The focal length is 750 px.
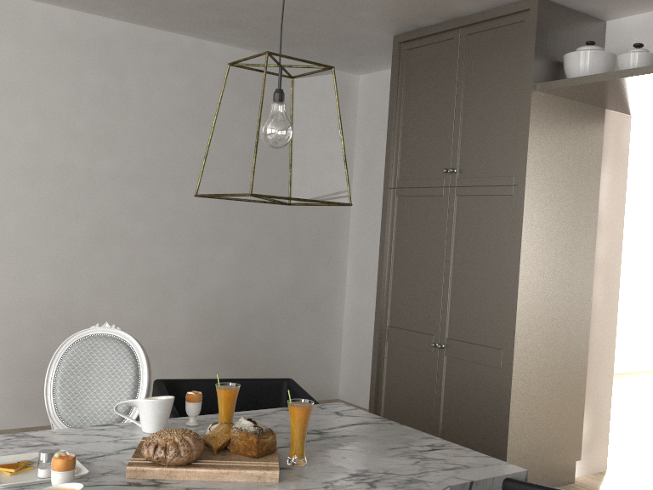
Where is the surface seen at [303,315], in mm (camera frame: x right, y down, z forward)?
(-164, 495, 5323)

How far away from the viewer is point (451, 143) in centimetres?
397

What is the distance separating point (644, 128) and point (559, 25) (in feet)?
14.6

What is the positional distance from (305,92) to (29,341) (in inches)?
113

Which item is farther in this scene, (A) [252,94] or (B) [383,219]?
(A) [252,94]

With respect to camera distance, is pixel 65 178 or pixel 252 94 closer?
pixel 65 178

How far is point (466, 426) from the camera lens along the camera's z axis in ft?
12.5

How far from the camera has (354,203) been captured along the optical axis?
5492mm

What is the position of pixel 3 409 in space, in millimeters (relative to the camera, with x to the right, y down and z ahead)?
(-1784, 910, 4208)

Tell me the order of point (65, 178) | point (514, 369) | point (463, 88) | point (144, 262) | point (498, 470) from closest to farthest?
point (498, 470)
point (514, 369)
point (463, 88)
point (65, 178)
point (144, 262)

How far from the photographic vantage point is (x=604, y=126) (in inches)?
155

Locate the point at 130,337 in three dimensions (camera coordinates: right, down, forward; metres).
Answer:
(-0.68, 0.32, 2.65)

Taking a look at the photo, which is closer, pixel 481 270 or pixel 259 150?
pixel 481 270

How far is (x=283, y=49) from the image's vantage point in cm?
490

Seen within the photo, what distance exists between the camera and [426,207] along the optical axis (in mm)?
4119

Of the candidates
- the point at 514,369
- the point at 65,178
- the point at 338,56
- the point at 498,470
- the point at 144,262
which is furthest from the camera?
the point at 338,56

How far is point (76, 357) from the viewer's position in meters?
2.61

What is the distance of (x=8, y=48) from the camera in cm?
414

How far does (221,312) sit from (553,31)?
105 inches

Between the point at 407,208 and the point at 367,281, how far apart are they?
118 cm

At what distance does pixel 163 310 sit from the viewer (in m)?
4.72

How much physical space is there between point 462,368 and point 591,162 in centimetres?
124

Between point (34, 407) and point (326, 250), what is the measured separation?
2.17m
